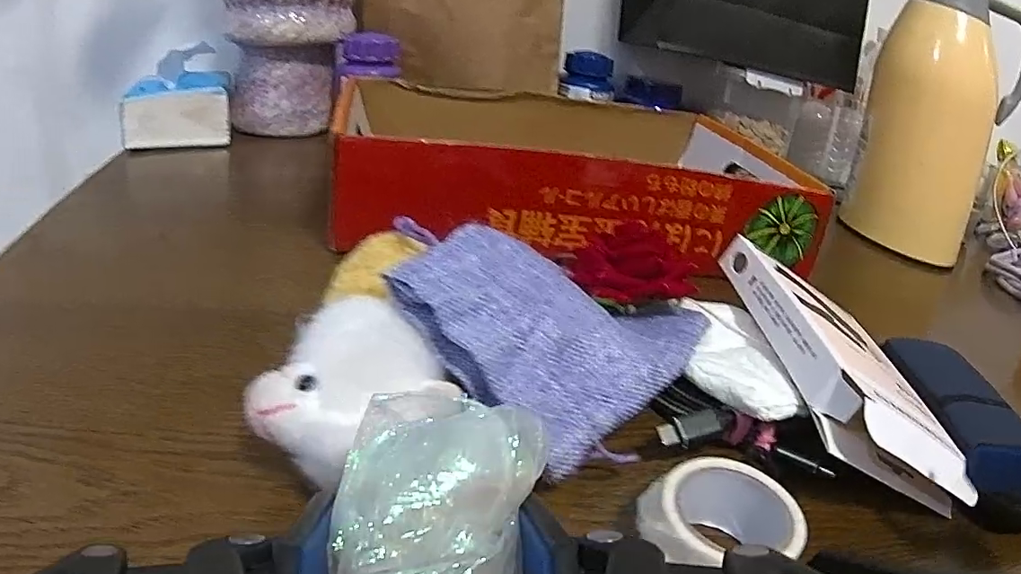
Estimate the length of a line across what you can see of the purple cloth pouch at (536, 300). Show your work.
Physical size ≈ 9.3 cm
Endpoints: (464, 224), (640, 410)
Size in pixels = √((640 − 464)² + (410 − 224)²) = 256 px
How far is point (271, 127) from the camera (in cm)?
60.5
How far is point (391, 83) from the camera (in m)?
0.535
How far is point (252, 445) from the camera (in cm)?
23.4
